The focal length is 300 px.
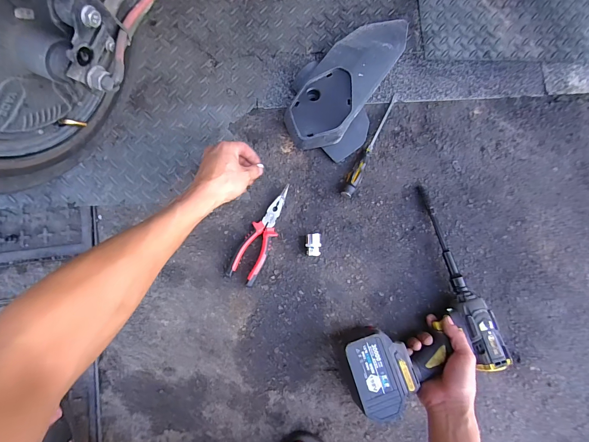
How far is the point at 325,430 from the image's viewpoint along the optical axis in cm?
50.2

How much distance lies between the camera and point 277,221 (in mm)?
563

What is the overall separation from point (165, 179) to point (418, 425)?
610mm

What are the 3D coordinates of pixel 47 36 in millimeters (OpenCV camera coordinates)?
(-276, -206, 340)

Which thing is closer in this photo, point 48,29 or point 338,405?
point 48,29

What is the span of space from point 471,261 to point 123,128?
693 mm

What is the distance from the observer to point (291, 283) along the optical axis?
1.776 feet

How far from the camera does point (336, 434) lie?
0.500m

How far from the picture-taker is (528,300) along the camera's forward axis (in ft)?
1.760

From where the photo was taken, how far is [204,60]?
0.597m

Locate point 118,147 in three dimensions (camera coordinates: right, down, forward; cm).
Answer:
(-33.2, -13.8, 57.2)

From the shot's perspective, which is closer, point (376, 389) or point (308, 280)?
point (376, 389)

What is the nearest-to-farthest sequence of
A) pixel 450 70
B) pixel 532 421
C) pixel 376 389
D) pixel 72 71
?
pixel 72 71
pixel 376 389
pixel 532 421
pixel 450 70

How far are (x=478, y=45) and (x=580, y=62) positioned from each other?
230mm

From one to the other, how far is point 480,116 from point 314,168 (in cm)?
36.0

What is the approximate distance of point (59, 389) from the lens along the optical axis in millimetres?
259

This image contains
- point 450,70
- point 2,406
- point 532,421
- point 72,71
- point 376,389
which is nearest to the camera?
point 2,406

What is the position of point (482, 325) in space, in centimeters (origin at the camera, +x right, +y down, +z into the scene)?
(28.7, 16.0, 46.6)

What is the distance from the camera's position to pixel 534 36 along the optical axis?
2.117 ft

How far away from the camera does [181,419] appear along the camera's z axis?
1.676 ft

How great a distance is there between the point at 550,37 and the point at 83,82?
34.38 inches

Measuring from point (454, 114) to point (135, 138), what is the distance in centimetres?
62.8

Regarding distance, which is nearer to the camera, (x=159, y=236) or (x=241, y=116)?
(x=159, y=236)
